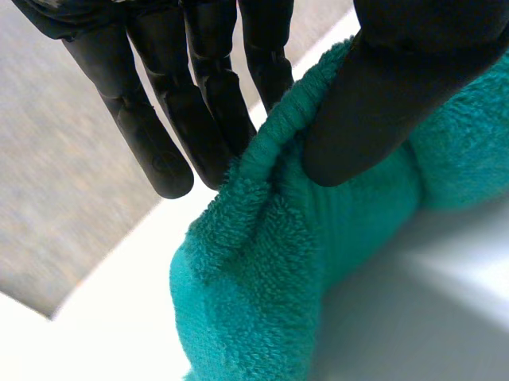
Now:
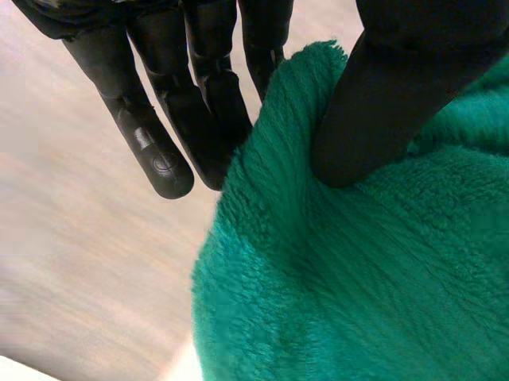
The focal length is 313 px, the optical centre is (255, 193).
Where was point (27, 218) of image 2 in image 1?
out of view
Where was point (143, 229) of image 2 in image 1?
[79, 158]
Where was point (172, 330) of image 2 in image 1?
[96, 256]
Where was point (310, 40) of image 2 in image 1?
hidden
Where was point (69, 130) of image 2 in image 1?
[15, 50]
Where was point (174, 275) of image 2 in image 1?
[104, 206]
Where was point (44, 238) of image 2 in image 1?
out of view
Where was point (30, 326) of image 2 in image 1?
out of view
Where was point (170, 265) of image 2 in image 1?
[101, 195]
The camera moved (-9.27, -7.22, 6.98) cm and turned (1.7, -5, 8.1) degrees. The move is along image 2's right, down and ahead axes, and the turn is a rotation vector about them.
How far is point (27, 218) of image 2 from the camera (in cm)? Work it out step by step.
Match in image 1: out of view, so can't triangulate
Depth ≈ 51.5 cm
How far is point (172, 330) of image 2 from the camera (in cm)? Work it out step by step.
Match in image 1: (96, 256)
Lens distortion: small
Corrected for the turn = (96, 256) rotated by (-1.7, 5, -8.1) degrees = (138, 282)
Disparity in y = 282 - 330 = -48 px
Pixels from centre = 282 - 193 = 89 px
Depth = (focal length × move down - pixels from centre × move ahead) / disparity = (313 × (-7.22) - 89 × 6.98) / (-48) = (-2259.86 - 621.22) / (-48) = -2881.08 / (-48) = 60.0 cm
